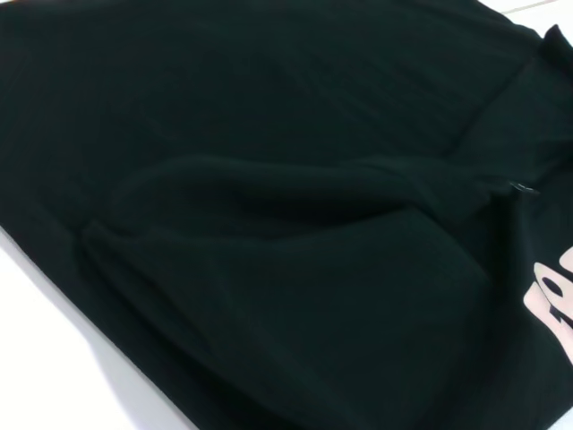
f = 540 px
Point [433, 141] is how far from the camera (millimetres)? 384
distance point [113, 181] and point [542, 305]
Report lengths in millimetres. 240
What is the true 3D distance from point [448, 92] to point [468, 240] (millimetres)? 158
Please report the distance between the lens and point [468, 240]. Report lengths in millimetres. 318
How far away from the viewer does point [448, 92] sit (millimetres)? 429
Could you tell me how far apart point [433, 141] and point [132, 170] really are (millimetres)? 206
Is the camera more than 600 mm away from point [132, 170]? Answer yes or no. No.
